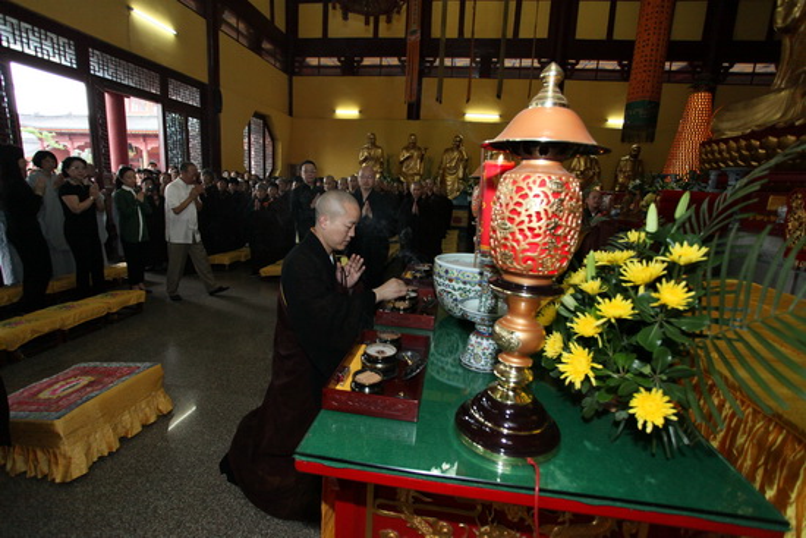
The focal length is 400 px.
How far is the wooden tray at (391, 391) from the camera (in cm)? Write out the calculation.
Opposite edges: (324, 389), (420, 404)
Real size ~ 21.4 cm
Size in pixels = sqrt((420 - 324)**2 + (404 - 389)**2) = 97 px
Distance from the camera = focal length * real size / size in pixels = 400 * 21.4 / 97 = 88.2 cm
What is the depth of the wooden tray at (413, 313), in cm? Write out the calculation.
Opposite edges: (376, 312), (437, 311)
Real size ~ 21.7 cm
Size in pixels = sqrt((437 - 376)**2 + (312 - 311)**2) = 61 px
Distance from the camera = focal length * real size / size in pixels = 400 * 21.7 / 61 = 142.3 cm
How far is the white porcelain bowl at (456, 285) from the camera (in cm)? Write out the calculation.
Opposite edges: (457, 252), (457, 318)
Real size ~ 21.1 cm
Size in pixels = 318 - 252 = 66 px
Distance from the camera = focal length * real size / size in pixels = 400 * 21.1 / 66 = 127.9 cm
